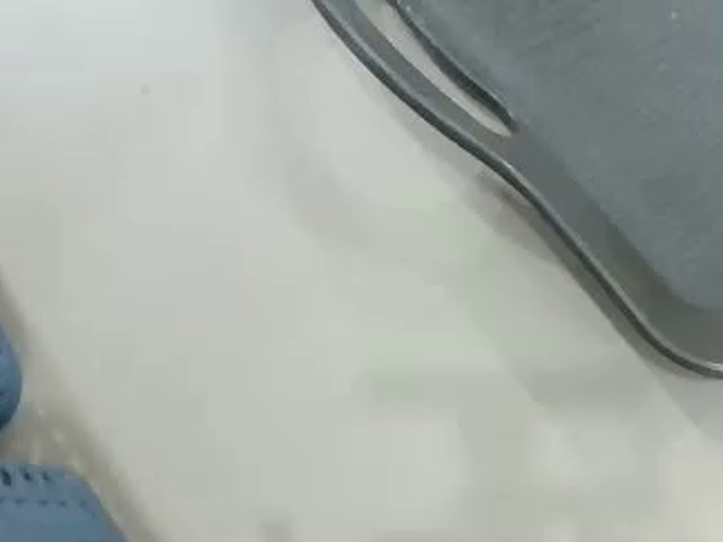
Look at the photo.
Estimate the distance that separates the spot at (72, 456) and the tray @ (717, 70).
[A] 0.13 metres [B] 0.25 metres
[B]
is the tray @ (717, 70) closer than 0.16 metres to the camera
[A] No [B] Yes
[A]
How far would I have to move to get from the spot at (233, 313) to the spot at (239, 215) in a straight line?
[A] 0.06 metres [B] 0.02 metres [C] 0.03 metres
[C]
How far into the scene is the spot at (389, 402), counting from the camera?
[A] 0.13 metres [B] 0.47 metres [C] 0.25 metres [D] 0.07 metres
[C]
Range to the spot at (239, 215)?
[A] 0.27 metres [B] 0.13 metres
[A]
